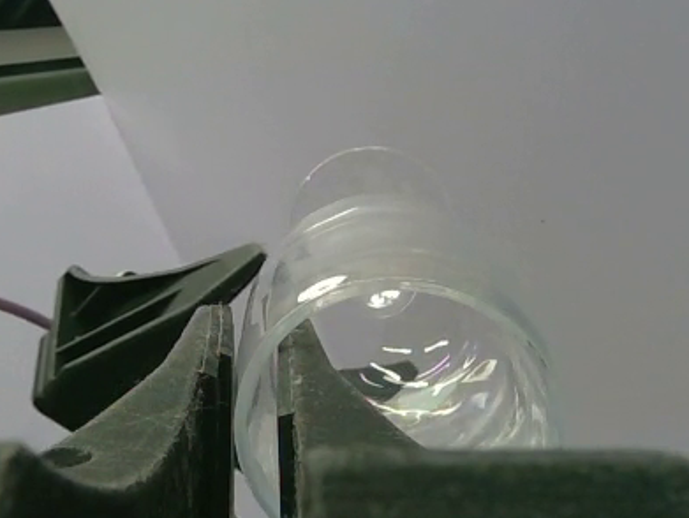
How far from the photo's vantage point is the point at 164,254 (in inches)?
41.08

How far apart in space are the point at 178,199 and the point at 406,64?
0.45 metres

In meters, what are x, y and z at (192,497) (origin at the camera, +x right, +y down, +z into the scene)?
(-0.017, 0.026, 0.075)

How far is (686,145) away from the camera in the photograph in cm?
60.4

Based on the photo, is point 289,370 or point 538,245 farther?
point 538,245

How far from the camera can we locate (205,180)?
3.163 feet

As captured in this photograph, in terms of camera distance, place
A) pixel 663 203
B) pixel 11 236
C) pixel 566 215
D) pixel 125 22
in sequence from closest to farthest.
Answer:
pixel 663 203
pixel 566 215
pixel 11 236
pixel 125 22

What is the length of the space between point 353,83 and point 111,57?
429 millimetres

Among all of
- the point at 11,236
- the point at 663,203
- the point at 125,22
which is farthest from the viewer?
the point at 125,22

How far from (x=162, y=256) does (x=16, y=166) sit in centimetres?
24.9

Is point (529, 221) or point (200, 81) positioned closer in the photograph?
point (529, 221)

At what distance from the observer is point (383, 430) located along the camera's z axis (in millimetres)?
84

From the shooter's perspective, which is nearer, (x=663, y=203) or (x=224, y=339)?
(x=224, y=339)

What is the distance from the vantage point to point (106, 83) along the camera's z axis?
3.339 feet

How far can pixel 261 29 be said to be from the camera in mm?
807

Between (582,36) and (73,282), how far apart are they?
0.51 meters

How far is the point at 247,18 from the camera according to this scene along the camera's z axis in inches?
32.02

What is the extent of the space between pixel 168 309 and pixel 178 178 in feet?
2.62

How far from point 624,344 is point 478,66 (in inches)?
12.15

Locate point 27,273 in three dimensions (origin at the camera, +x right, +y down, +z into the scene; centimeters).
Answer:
(-41.8, 2.0, 87.7)

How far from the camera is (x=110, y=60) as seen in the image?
0.99 metres

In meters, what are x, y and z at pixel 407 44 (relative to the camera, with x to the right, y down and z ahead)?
(0.064, -0.220, 0.708)

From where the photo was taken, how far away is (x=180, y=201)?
3.325 ft
